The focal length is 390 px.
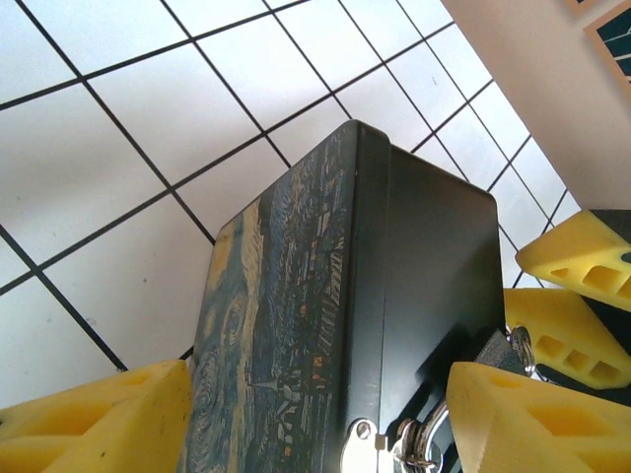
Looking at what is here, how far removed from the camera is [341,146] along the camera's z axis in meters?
0.158

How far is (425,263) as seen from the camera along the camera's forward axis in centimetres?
14.8

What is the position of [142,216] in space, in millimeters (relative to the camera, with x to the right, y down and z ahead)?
(-121, -16, 274)

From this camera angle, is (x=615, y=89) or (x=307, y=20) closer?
(x=307, y=20)

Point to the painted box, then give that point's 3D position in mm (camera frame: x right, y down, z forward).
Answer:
(296,296), at (-7, 23, 155)

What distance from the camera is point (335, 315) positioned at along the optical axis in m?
0.127

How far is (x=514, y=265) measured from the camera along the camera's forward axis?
470 millimetres

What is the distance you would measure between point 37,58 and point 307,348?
11.11 inches

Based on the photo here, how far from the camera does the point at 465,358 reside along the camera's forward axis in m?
0.143

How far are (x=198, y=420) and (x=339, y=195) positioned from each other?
0.493ft

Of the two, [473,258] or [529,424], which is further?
[473,258]

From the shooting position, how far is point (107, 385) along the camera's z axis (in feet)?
0.252

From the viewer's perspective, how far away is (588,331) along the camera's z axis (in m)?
0.183

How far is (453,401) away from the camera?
0.092 meters

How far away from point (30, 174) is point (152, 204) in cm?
7.5

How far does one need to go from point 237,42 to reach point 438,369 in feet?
1.096

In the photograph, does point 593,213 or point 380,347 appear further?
point 593,213

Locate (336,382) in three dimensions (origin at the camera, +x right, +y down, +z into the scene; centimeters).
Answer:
(0.7, 4.4, 11.8)
